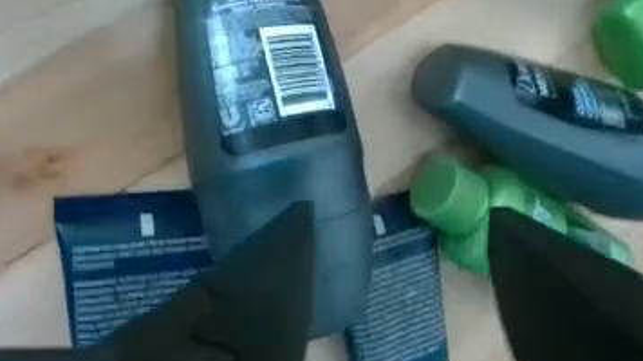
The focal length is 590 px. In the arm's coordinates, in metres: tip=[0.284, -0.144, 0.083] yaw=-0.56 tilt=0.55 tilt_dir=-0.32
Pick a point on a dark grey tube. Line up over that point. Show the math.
Dark grey tube: pixel (264, 105)
Spot straight below the gripper: (316, 178)
Error right in the picture ~ -0.010 m
Error up in the picture ~ 0.017 m
Picture right, in the arm's axes = (cos(yaw), sin(yaw)) = (cos(-0.56), sin(-0.56)) = (0.847, -0.531)
Picture up, in the arm's axes = (-sin(yaw), cos(yaw)) = (0.531, 0.847)
Move = error right * picture right + error up * picture up = -0.010 * (0.847, -0.531) + 0.017 * (0.531, 0.847) = (0.001, 0.020) m
Goal = tip + move = (0.284, -0.144) + (0.001, 0.020) = (0.285, -0.124) m
Distance to move = sqrt(0.001**2 + 0.020**2) = 0.02002 m
Already lined up (within 0.02 m)? 0.02002 >= 0.02, so no
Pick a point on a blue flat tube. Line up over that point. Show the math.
Blue flat tube: pixel (129, 269)
Spot straight below the gripper: (316, 178)
Error right in the picture ~ -0.040 m
Error up in the picture ~ -0.029 m
Picture right, in the arm's axes = (cos(yaw), sin(yaw)) = (cos(-0.56), sin(-0.56)) = (0.847, -0.531)
Picture up, in the arm's axes = (-sin(yaw), cos(yaw)) = (0.531, 0.847)
Move = error right * picture right + error up * picture up = -0.040 * (0.847, -0.531) + (-0.029) * (0.531, 0.847) = (-0.049, -0.003) m
Goal = tip + move = (0.284, -0.144) + (-0.049, -0.003) = (0.235, -0.147) m
Distance to move = sqrt((-0.049)**2 + (-0.003)**2) = 0.049 m
Already lined up (within 0.02 m)? 0.049 >= 0.02, so no
